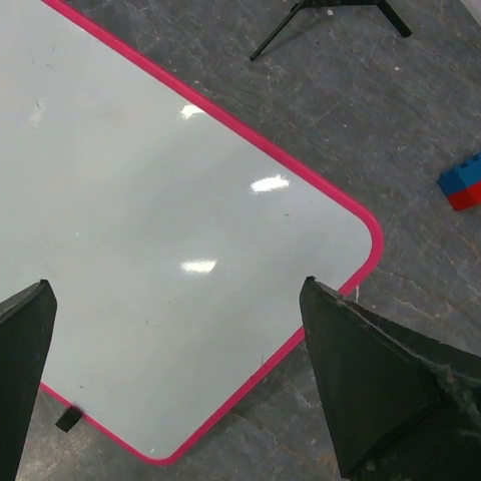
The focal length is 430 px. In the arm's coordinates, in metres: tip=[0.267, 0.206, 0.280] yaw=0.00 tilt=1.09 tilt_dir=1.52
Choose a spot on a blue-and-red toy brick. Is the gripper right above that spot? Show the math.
Blue-and-red toy brick: pixel (480, 177)
Where the gripper would land: (159, 309)
Gap right in the picture ~ 0.325 m
Gap up in the picture ~ 0.134 m
Picture right, in the arm's axes = (cos(yaw), sin(yaw)) = (cos(0.00), sin(0.00)) = (1.000, 0.000)
Picture up, in the arm's axes = (-sin(yaw), cos(yaw)) = (0.000, 1.000)
Move = gap right * picture right + gap up * picture up = 0.325 * (1.000, 0.000) + 0.134 * (0.000, 1.000) = (0.325, 0.134) m
Target = tip + move = (0.267, 0.206) + (0.325, 0.134) = (0.592, 0.340) m
Length of the move = sqrt(0.325**2 + 0.134**2) = 0.352 m
Lined up (within 0.02 m)? 0.352 >= 0.02, so no
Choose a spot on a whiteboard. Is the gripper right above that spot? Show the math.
Whiteboard: pixel (47, 165)
Where the gripper would land: (159, 309)
Gap right in the picture ~ -0.074 m
Gap up in the picture ~ 0.091 m
Picture right, in the arm's axes = (cos(yaw), sin(yaw)) = (cos(0.00), sin(0.00)) = (1.000, 0.000)
Picture up, in the arm's axes = (-sin(yaw), cos(yaw)) = (0.000, 1.000)
Move = gap right * picture right + gap up * picture up = -0.074 * (1.000, 0.000) + 0.091 * (0.000, 1.000) = (-0.074, 0.091) m
Target = tip + move = (0.267, 0.206) + (-0.074, 0.091) = (0.193, 0.297) m
Length of the move = sqrt((-0.074)**2 + 0.091**2) = 0.117 m
Lined up (within 0.02 m)? 0.117 >= 0.02, so no
